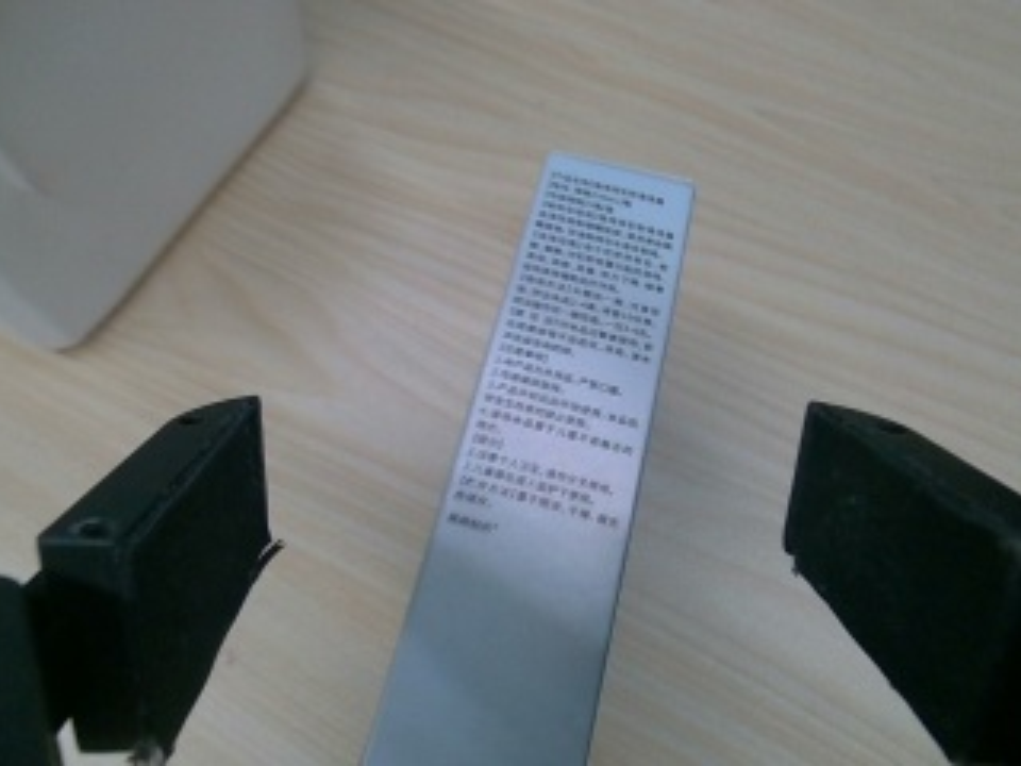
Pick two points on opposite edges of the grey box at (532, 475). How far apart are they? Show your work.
Actual size ≈ 3.4 cm
Edge pixels: (458, 454), (636, 505)
Size in the image = √((636 − 458)² + (505 − 454)²) = 185 px
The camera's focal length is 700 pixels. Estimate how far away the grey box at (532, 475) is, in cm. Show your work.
Distance from the camera = focal length × actual size / size in the image = 700 × 3.4 / 185 = 12.9 cm
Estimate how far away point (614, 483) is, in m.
0.129
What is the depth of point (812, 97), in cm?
28.8
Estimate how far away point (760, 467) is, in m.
0.220
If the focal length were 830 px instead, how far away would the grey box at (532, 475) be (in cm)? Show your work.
Distance from the camera = focal length × actual size / size in the image = 830 × 3.4 / 185 = 15.3 cm
